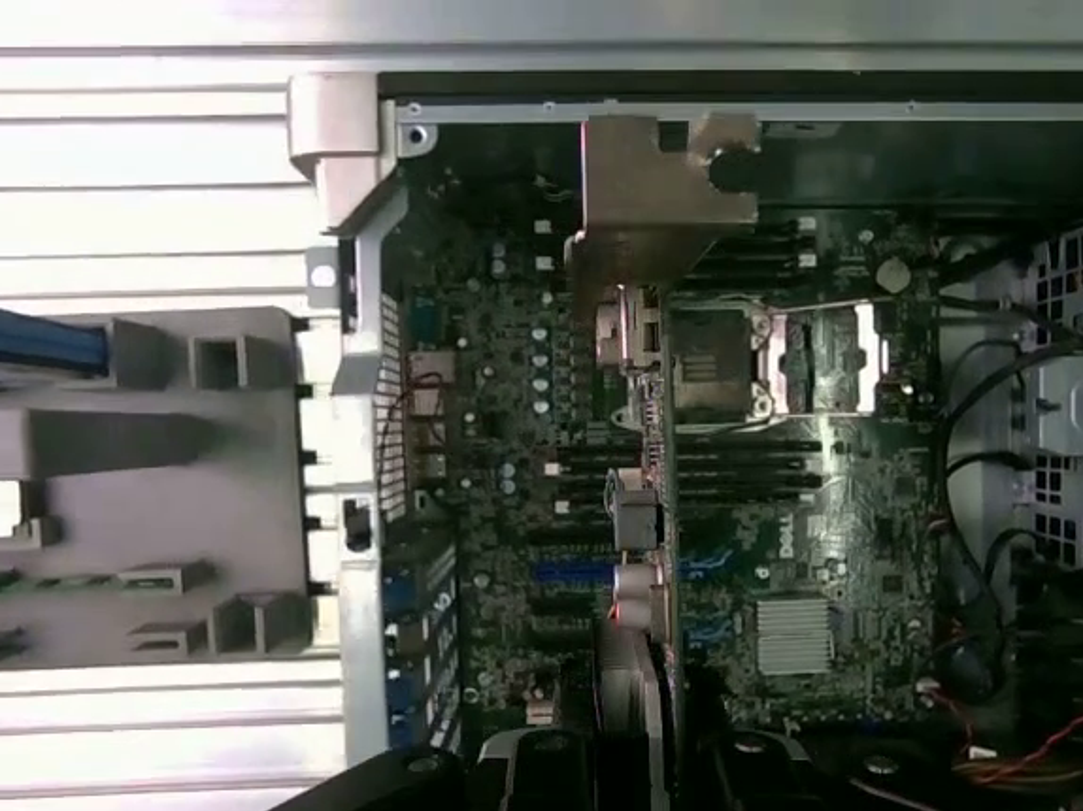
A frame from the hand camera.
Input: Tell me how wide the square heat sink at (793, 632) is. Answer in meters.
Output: It measures about 0.044 meters.
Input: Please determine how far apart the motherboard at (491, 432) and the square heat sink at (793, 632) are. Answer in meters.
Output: It's about 0.212 meters.
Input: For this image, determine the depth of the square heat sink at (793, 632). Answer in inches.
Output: 17.2 inches.
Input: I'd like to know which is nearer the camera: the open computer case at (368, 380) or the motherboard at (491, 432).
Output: I'd say the open computer case.
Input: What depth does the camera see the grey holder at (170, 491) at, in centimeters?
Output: About 43.8 centimeters.
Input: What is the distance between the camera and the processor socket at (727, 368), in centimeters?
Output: Looks like 42.9 centimeters.
